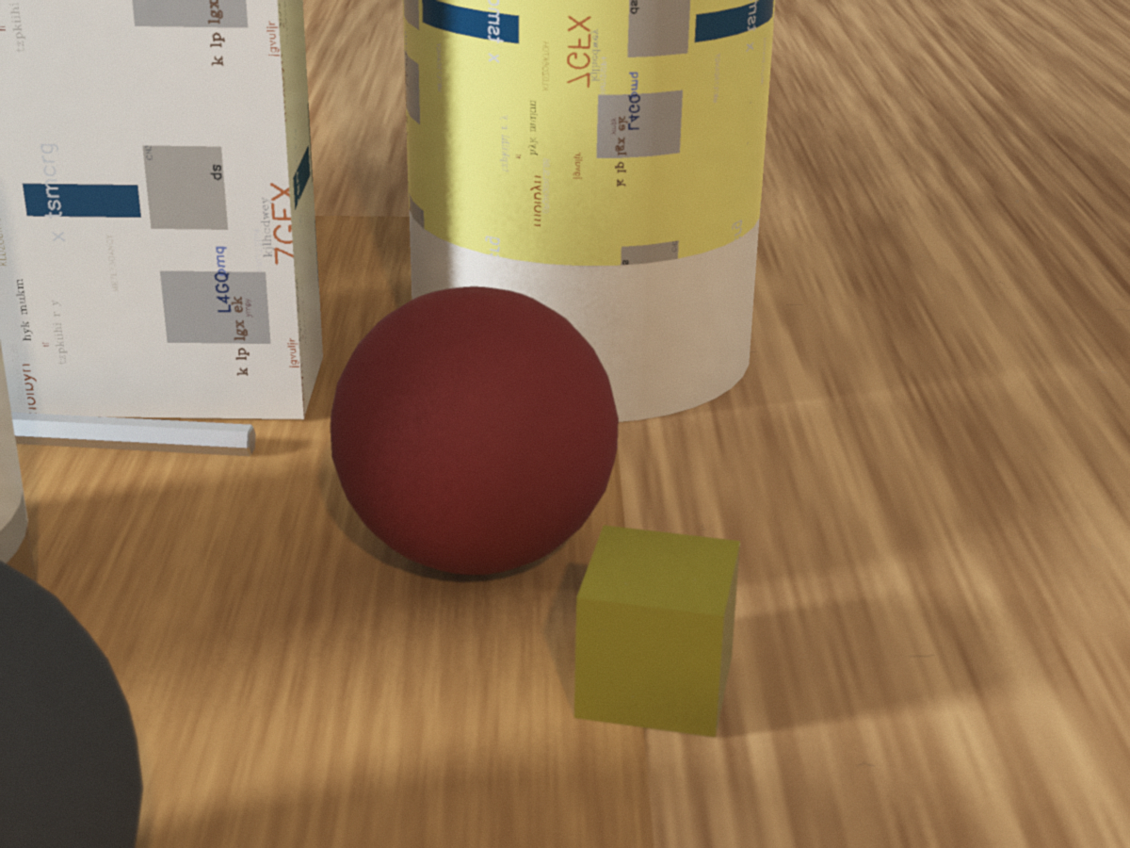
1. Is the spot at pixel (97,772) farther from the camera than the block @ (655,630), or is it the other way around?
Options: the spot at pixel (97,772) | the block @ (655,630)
the block @ (655,630)
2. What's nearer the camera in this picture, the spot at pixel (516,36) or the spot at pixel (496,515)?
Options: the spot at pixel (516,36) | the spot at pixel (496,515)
the spot at pixel (496,515)
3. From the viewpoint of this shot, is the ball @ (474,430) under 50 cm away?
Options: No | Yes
Yes
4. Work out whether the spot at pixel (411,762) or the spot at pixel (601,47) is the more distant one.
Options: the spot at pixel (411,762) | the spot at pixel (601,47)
the spot at pixel (601,47)
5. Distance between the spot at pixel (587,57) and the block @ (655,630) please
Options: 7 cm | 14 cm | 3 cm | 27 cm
14 cm
